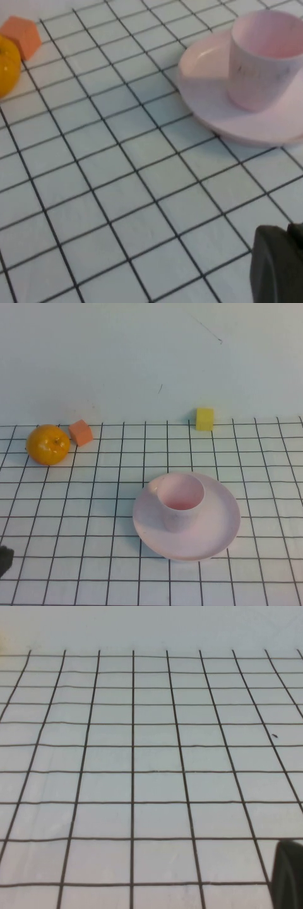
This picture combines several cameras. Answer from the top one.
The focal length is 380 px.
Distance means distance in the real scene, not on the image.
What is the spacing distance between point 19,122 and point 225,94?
0.231 metres

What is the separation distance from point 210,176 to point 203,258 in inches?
3.32

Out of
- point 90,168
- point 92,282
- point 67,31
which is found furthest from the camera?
point 67,31

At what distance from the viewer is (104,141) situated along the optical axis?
404 millimetres

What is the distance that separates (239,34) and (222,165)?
5.35 inches

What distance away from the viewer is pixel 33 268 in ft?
1.049

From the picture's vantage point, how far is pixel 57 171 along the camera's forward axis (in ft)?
1.244

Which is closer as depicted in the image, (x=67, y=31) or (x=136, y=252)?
(x=136, y=252)

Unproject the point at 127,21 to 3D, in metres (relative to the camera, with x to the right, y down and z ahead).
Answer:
(-0.033, -0.177, 0.528)

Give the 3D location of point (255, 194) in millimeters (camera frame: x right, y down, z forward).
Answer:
(98, 40, 367)

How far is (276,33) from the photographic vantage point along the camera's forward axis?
1.324 feet

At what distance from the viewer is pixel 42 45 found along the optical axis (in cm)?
49.6

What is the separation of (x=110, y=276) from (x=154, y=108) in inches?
7.67

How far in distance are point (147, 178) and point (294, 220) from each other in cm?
13.9

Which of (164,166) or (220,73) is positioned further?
(220,73)

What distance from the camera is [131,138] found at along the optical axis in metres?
0.406

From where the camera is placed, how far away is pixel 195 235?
1.116ft

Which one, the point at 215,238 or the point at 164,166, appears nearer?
the point at 215,238

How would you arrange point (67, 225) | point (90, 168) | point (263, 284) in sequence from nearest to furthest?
1. point (263, 284)
2. point (67, 225)
3. point (90, 168)

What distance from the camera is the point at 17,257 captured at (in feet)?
1.067

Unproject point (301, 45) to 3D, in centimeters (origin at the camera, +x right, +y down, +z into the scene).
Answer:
(14.7, -10.4, 38.9)

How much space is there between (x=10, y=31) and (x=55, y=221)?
24.8 cm

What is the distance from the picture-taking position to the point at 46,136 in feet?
1.333
